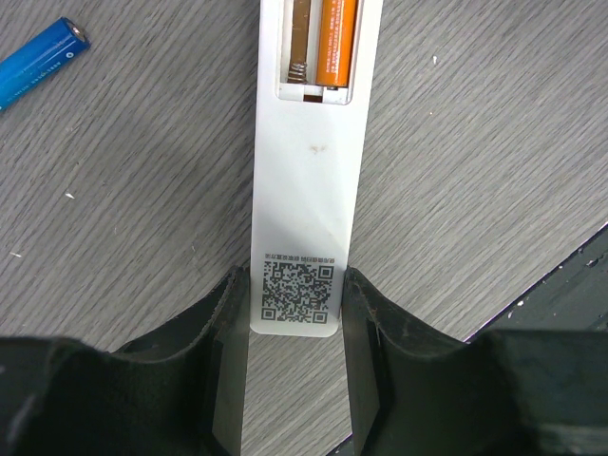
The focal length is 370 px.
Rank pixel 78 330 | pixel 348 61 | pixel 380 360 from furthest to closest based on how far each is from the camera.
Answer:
pixel 78 330 → pixel 348 61 → pixel 380 360

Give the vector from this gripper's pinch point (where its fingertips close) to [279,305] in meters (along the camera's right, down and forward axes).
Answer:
(-0.006, 0.010, -0.011)

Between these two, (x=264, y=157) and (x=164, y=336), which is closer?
(x=164, y=336)

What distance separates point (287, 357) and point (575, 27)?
0.173 m

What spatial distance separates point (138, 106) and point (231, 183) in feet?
0.138

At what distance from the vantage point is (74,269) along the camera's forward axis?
5.89 inches

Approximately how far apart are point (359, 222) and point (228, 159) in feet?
0.189

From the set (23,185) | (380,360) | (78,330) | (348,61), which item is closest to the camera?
(380,360)

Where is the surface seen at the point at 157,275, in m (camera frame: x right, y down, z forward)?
(-0.061, 0.019, 0.153)

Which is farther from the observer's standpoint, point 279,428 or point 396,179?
point 279,428

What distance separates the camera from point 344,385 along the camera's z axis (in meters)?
0.180

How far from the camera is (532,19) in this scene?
13.1cm

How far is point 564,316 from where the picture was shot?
0.176 m

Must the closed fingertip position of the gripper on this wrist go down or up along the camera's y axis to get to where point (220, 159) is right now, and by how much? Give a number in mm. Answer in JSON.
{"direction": "up", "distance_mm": 45}

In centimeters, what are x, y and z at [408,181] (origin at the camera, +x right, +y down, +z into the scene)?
(4.1, -1.9, 14.8)

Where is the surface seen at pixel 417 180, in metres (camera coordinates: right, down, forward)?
(0.045, -0.020, 0.148)

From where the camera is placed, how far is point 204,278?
0.156 m

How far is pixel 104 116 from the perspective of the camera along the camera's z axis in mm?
131

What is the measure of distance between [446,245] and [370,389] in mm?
94

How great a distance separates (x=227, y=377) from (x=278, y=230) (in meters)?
0.053

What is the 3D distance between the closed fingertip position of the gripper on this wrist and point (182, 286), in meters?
0.049

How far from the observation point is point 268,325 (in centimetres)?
14.1

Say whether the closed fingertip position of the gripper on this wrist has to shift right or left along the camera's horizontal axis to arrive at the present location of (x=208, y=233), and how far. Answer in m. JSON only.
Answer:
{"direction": "left", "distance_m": 0.035}

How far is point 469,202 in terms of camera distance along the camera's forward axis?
15.3cm

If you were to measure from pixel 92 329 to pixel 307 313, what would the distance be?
0.313 ft

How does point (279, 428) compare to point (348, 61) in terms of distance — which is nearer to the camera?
point (348, 61)

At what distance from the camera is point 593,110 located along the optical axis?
144mm
